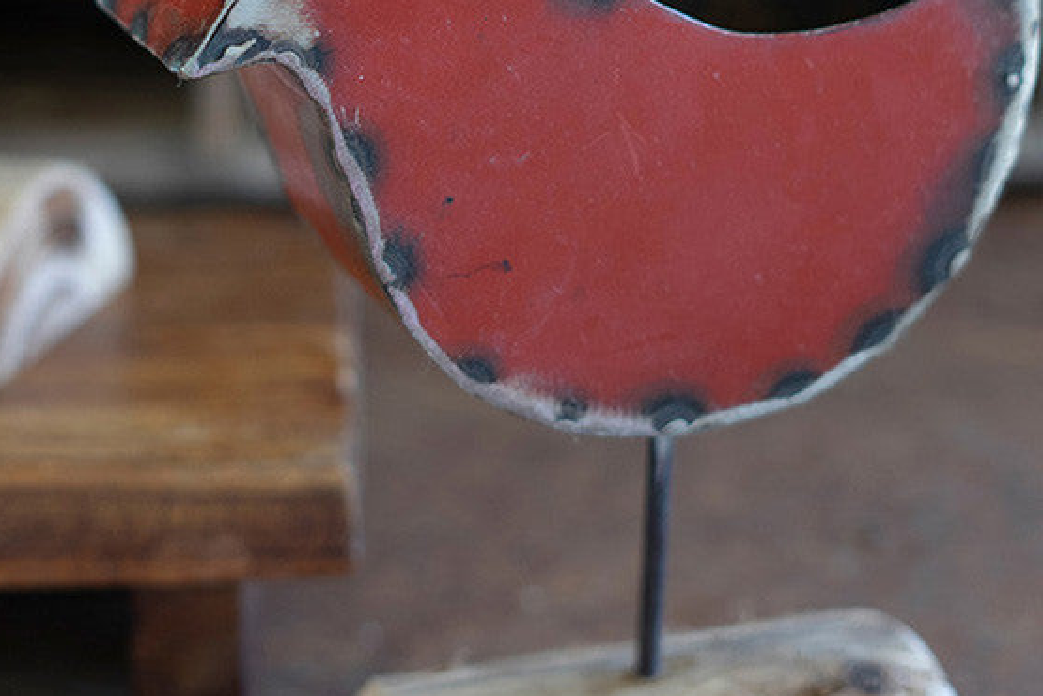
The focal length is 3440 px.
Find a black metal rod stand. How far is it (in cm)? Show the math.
Position in the image: (654, 553)
Endpoints: (647, 680), (660, 431)
Apparent span = sqrt((660 - 647)^2 + (680 - 431)^2) = 249 px
Real span: about 3.9 cm
Depth = focal length * real span / apparent span = 3440 * 3.9 / 249 = 53.9 cm
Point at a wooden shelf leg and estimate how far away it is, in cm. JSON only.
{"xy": [190, 678], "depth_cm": 58.2}
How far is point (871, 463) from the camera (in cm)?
70.5
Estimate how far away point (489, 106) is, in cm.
50.3
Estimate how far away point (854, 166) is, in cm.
51.5
